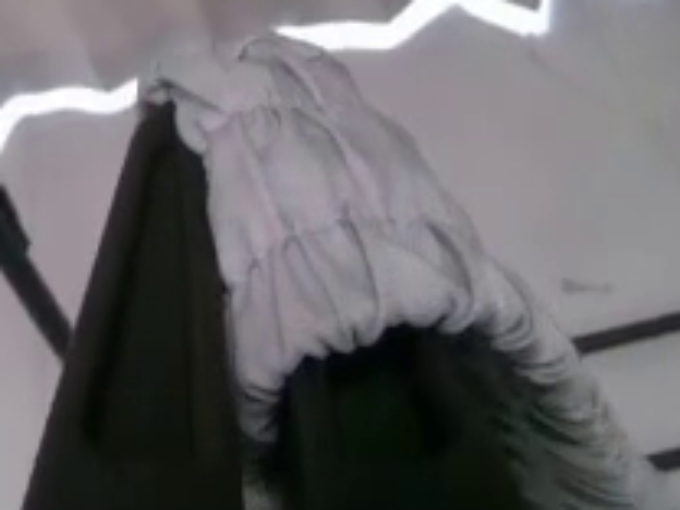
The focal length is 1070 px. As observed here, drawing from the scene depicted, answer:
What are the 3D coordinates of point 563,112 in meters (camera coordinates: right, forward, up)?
(0.274, 1.397, 0.182)

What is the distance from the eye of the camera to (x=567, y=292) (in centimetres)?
123.9

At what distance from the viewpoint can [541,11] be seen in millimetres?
1499

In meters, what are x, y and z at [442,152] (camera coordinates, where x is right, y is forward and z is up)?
(0.124, 1.376, 0.132)

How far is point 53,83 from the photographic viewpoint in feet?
4.731

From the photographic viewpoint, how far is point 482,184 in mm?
1341

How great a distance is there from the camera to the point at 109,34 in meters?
1.395

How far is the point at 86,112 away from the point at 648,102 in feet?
2.429

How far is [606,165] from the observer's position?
52.74 inches

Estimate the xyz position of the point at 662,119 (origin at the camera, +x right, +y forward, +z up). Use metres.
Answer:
(0.382, 1.372, 0.169)

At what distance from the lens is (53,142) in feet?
4.782

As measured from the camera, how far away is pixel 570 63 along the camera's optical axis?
144.5cm

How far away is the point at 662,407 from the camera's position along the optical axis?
3.788ft
